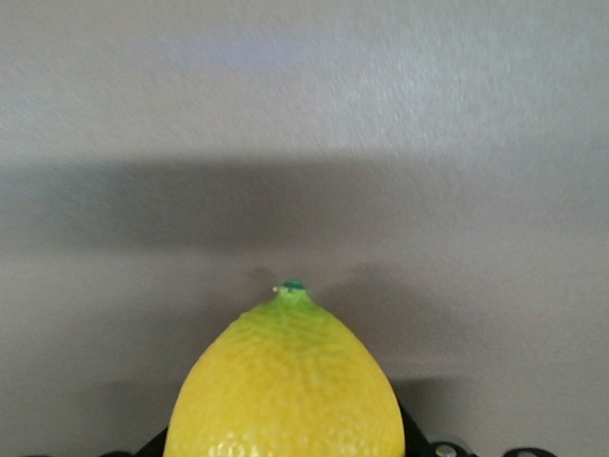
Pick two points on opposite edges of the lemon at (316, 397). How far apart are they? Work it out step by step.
True span ≈ 5.6 cm
Endpoints: (177, 397), (395, 397)
Span in the image = 395 - 177 = 218 px
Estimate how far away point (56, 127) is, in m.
0.133
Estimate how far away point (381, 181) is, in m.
0.136
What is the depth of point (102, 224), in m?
0.139
